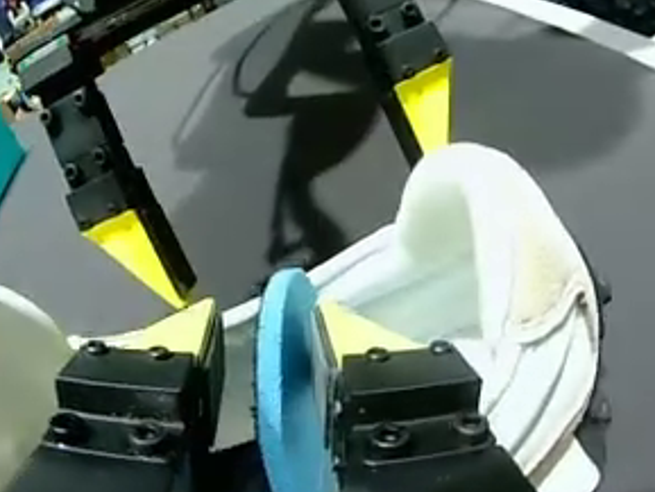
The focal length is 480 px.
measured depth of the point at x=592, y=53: 29.6 centimeters.
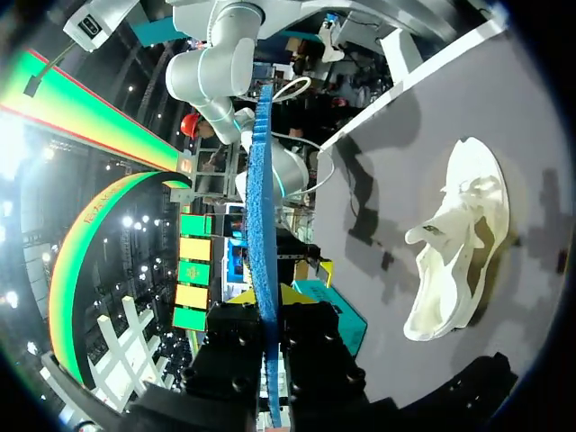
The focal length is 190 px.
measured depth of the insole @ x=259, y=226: 7.4 centimeters.
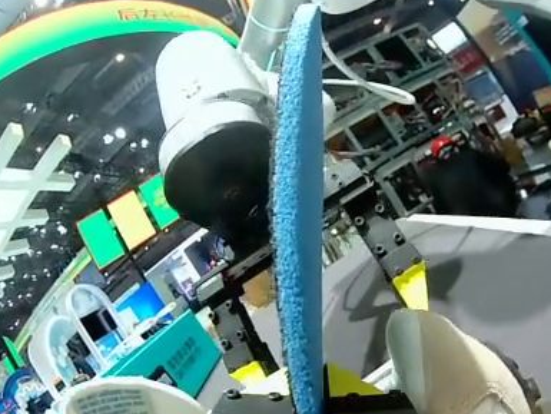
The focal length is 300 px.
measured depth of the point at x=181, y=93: 23.2 centimeters.
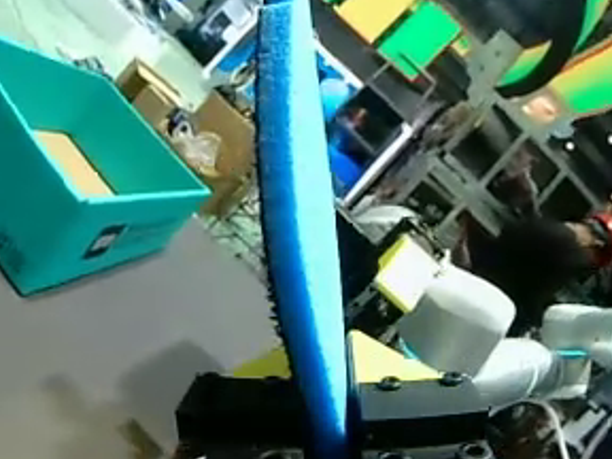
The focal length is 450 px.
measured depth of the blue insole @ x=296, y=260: 6.8 centimeters.
